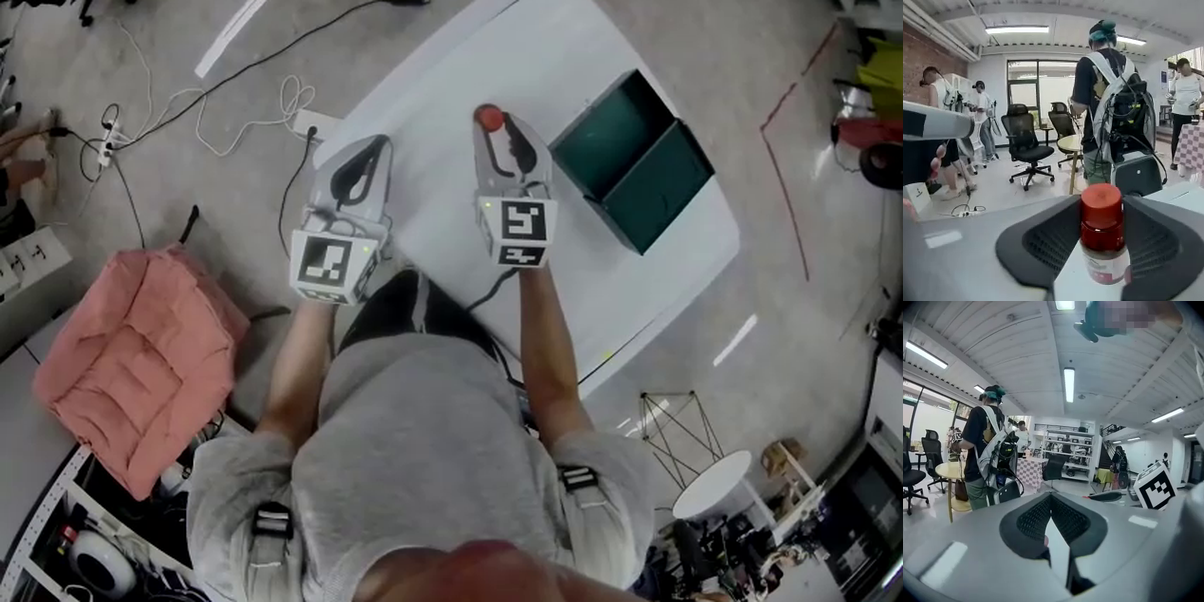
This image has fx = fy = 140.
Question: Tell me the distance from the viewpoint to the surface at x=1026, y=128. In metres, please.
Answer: 2.36 m.

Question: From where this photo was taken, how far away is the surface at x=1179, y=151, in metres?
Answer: 1.43 m.

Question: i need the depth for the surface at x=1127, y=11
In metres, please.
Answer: 1.64 m.

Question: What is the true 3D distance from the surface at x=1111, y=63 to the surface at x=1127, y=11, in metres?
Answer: 2.46 m.

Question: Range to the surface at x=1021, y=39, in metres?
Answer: 3.26 m.

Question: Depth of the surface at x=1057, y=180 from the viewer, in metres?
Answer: 2.18 m.

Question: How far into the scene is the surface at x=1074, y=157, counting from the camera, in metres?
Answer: 1.35 m.

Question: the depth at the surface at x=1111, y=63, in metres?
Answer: 0.64 m.

